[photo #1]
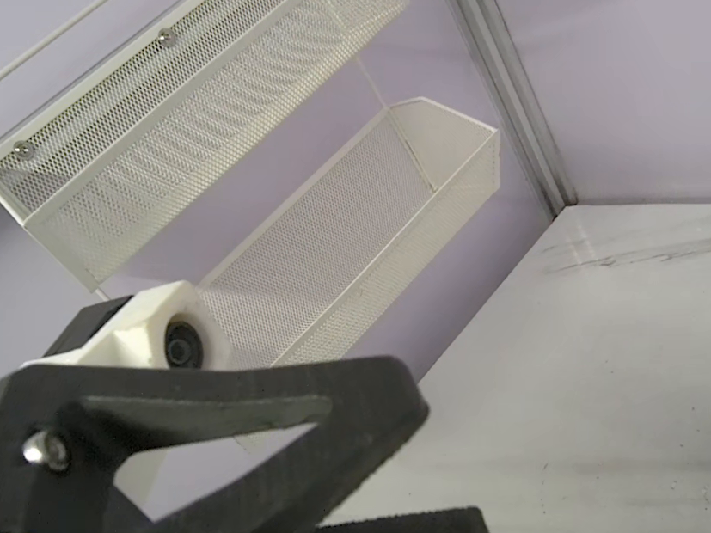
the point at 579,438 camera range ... 44.3 cm
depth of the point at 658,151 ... 62.2 cm
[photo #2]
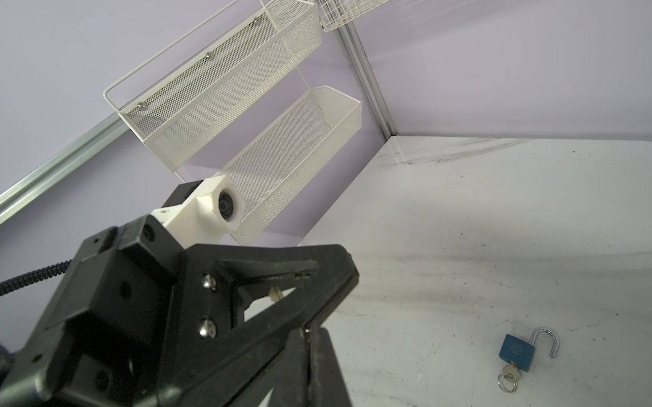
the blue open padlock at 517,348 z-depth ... 30.6 cm
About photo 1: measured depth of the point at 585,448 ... 43.1 cm
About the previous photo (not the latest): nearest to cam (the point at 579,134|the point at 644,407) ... the point at 644,407
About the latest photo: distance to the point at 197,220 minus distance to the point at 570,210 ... -21.3 cm
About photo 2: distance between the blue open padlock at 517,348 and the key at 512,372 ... 2.3 cm
